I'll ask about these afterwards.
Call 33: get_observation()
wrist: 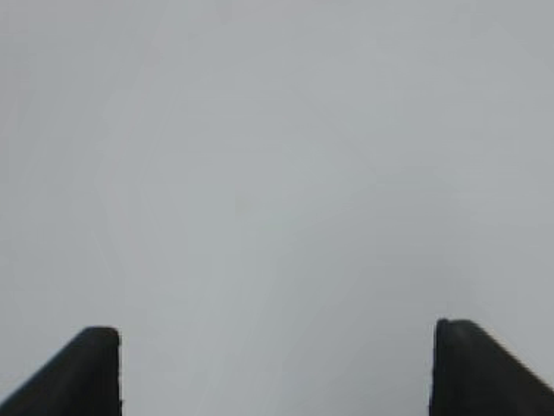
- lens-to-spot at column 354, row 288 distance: 39.2 centimeters.
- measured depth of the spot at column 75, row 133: 47.4 centimeters.
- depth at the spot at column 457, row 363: 10.2 centimeters.
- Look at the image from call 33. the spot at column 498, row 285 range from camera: 38.8 centimeters.
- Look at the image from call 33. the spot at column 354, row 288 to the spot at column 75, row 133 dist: 21.3 centimeters.
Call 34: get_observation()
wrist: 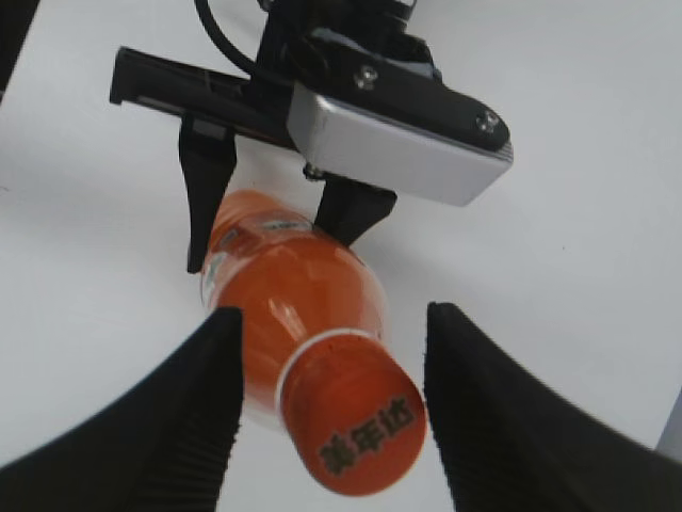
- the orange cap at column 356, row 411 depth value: 10.9 centimeters.
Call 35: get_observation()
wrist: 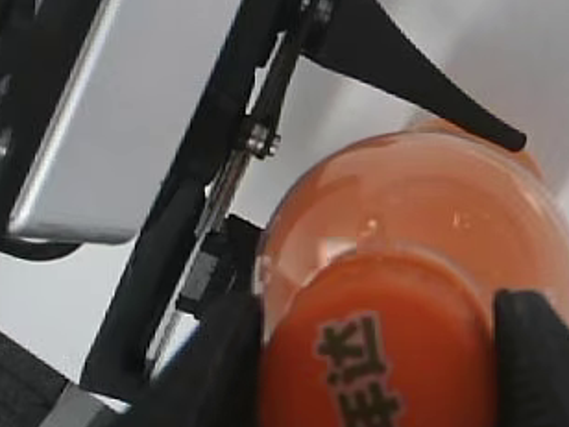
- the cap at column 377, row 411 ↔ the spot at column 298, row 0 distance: 15.6 centimeters.
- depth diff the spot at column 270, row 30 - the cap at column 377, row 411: 12.9 centimeters.
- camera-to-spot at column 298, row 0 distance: 23.8 centimeters.
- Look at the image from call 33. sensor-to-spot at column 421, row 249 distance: 40.5 centimeters.
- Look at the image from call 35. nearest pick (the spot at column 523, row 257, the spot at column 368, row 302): The spot at column 368, row 302.
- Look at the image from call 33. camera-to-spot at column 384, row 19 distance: 52.5 centimeters.
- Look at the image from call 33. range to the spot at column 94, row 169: 45.5 centimeters.
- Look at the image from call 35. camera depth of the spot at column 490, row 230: 14.5 centimeters.
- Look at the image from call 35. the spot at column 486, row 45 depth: 32.6 centimeters.
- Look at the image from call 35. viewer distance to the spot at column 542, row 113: 32.4 centimeters.
